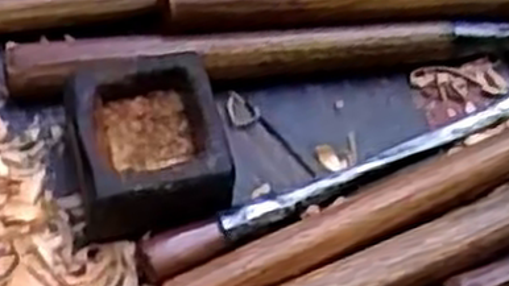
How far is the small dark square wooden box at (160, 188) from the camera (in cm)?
30.9
